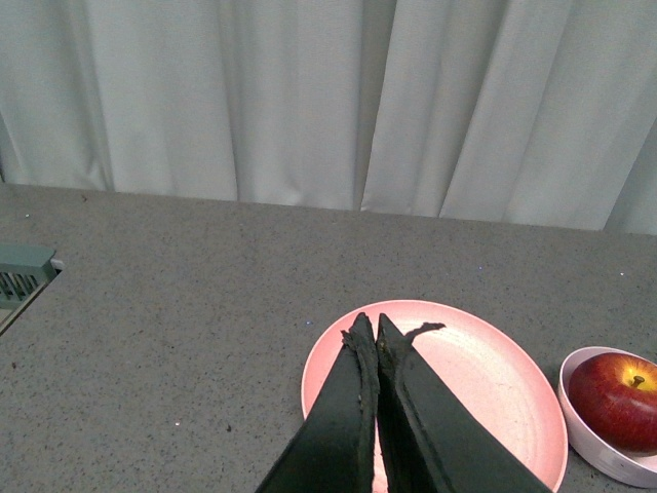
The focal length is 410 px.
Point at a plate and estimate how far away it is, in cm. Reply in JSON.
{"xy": [494, 377], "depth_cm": 40.0}
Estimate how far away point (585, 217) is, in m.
0.65
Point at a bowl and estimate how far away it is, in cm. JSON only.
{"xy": [632, 469], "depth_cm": 31.2}
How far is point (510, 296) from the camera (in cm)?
51.7
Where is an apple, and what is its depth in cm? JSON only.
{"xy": [612, 387], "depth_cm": 33.0}
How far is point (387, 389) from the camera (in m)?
0.08
